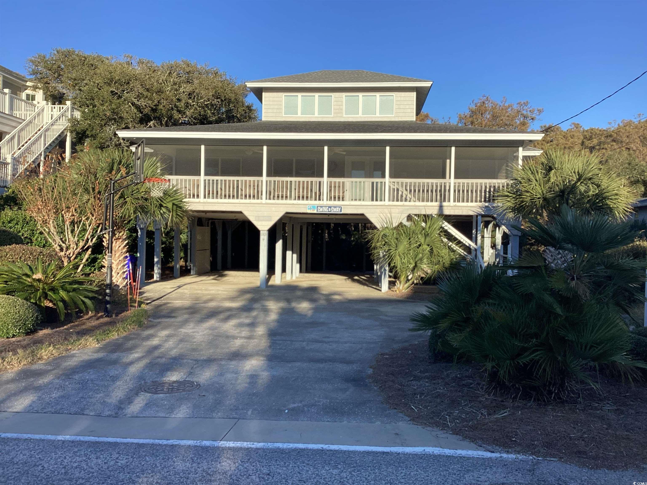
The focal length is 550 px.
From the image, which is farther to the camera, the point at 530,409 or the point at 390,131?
the point at 390,131

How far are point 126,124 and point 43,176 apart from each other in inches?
580

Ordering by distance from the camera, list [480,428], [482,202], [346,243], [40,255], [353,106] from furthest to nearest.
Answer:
[346,243]
[353,106]
[482,202]
[40,255]
[480,428]

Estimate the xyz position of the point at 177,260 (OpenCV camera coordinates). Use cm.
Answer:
(-552, 69, 2095)

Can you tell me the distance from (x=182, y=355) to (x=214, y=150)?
14.2 m

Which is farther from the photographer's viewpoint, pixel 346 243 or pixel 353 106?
pixel 346 243

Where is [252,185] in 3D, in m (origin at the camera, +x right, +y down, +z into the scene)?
(-2.37, -1.89, 18.44)

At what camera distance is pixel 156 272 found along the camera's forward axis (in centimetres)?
1969

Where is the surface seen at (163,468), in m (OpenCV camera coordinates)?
(-1.29, 1.82, 4.45)

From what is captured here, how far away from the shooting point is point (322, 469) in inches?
175

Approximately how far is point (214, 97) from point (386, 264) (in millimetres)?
16857

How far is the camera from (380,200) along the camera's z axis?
1812 cm

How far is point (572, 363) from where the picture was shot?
18.2ft

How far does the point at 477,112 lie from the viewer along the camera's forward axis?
40.6m

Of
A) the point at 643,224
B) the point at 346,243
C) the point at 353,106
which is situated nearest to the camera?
the point at 643,224

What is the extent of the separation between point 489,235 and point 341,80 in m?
8.62

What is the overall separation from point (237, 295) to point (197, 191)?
4.70 m

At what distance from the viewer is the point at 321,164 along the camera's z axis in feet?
70.0

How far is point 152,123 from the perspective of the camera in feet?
92.7

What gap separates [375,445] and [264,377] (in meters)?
2.65

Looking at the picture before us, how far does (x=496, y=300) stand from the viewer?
643 cm

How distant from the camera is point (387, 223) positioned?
57.7ft
